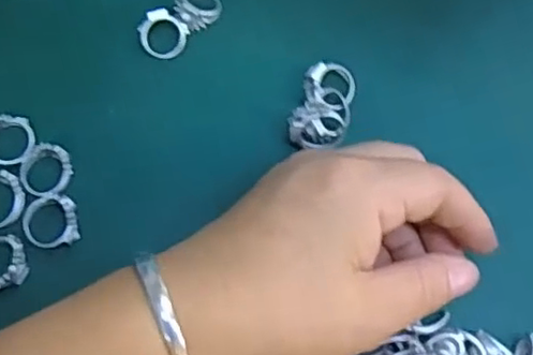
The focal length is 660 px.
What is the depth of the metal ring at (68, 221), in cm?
27.2
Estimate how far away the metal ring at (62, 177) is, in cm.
27.8
